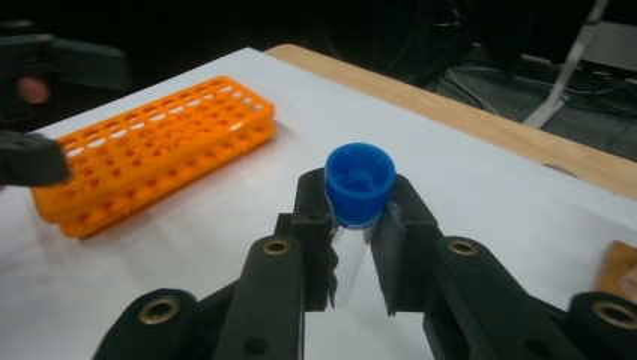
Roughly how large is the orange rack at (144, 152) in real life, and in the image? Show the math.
Physical size ≈ 23.8 cm
Opposite edges: (37, 204), (260, 97)
Size in pixels = √((260 - 37)² + (204 - 97)²) = 247 px
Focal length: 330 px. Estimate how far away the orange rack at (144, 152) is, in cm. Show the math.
Distance = focal length · physical size / size in pixels = 330 · 23.8 / 247 = 31.8 cm
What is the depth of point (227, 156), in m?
0.36
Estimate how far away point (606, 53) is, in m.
1.28
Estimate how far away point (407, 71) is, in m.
1.61
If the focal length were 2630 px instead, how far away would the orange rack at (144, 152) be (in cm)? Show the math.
Distance = focal length · physical size / size in pixels = 2630 · 23.8 / 247 = 253.4 cm
